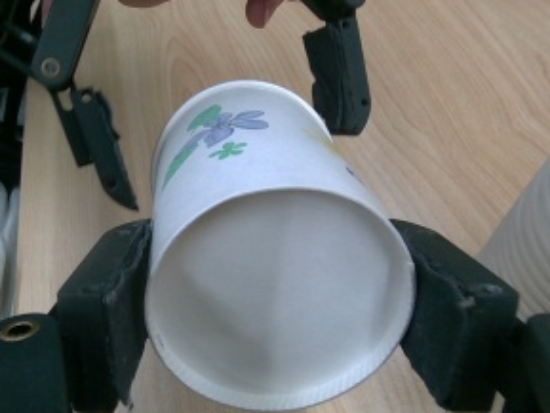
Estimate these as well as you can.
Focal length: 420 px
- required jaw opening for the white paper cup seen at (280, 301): 47 mm
